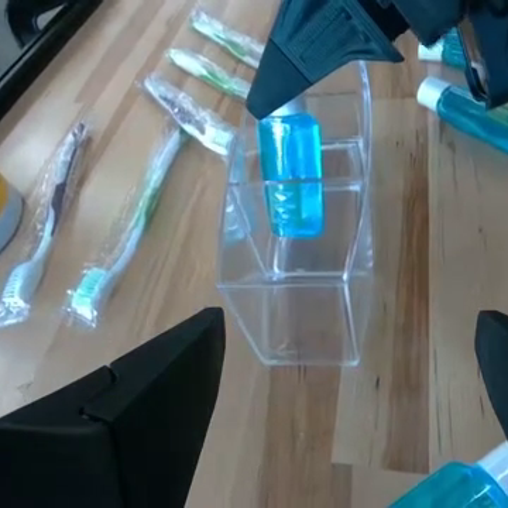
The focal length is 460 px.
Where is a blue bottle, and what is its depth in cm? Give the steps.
Position in the image: (287, 129)
Edges: (286, 105), (295, 238)
Apparent span = sqrt((295 - 286)**2 + (238 - 105)**2) = 133 px
Actual span ~ 7.4 cm
Depth = focal length * actual span / apparent span = 460 * 7.4 / 133 = 25.6 cm
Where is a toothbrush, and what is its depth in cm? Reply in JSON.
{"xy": [24, 280], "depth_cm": 30.5}
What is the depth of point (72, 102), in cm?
45.1
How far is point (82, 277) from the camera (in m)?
0.31
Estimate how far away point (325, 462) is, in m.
0.21
